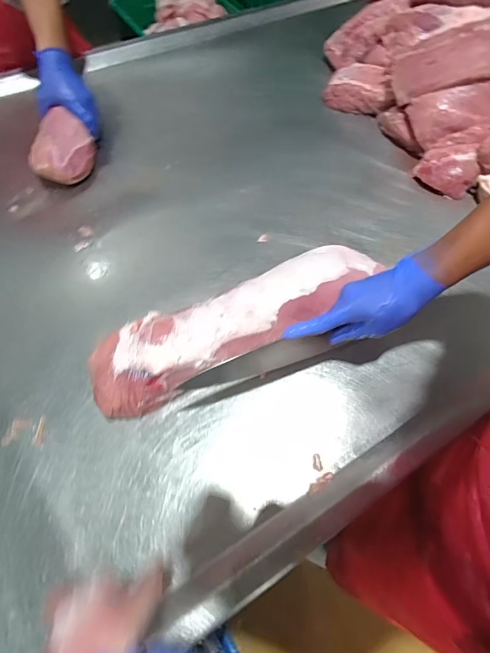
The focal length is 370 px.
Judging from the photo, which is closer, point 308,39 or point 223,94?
point 223,94

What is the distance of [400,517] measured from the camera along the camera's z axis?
2.147ft

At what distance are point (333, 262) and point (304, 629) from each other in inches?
40.53

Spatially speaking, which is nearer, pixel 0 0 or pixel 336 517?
pixel 336 517

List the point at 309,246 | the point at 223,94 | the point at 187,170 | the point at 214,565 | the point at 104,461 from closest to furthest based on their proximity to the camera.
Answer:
1. the point at 214,565
2. the point at 104,461
3. the point at 309,246
4. the point at 187,170
5. the point at 223,94

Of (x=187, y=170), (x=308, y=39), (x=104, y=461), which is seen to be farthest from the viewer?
(x=308, y=39)

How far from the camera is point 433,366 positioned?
1.767 feet

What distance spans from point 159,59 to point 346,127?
50.5 cm

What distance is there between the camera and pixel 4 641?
14.99 inches

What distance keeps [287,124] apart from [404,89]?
25.1 cm

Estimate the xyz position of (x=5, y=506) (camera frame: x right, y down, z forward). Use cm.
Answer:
(-29.0, 21.8, 44.3)

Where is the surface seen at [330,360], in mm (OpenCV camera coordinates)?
(127, 50, 543)

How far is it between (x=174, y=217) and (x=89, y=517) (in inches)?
19.61

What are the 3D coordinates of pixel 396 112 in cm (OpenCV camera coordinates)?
(32.3, -45.7, 78.1)

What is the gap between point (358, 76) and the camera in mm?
843

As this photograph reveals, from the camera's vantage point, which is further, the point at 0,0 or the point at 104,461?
the point at 0,0

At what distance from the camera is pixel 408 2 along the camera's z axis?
886mm

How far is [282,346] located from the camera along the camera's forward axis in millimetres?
463

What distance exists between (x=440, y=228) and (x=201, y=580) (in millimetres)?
677

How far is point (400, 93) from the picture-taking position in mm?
754

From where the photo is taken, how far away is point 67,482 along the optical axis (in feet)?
1.509

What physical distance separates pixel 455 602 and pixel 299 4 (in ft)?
4.584

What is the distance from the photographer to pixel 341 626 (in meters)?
1.009
